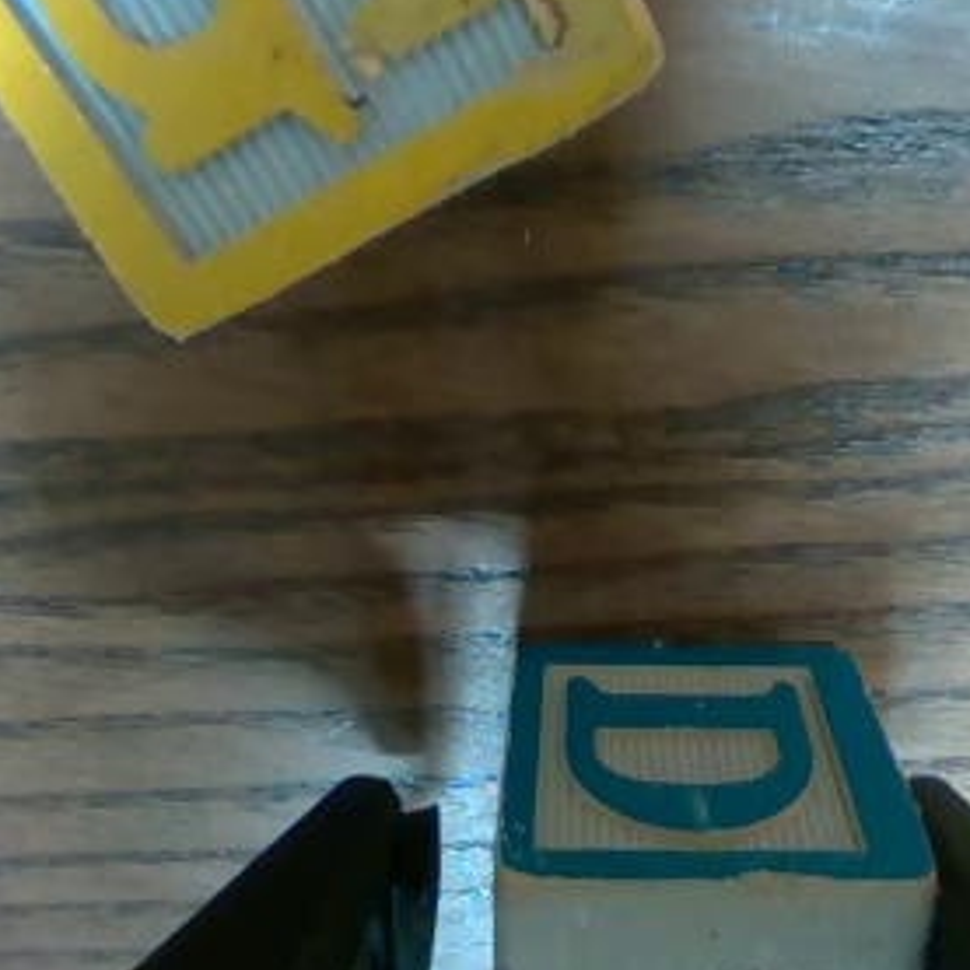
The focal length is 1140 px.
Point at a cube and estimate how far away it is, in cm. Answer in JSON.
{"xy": [716, 877], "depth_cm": 7.4}
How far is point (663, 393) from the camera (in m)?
0.093
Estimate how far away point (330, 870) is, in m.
0.077
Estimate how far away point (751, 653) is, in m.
0.097
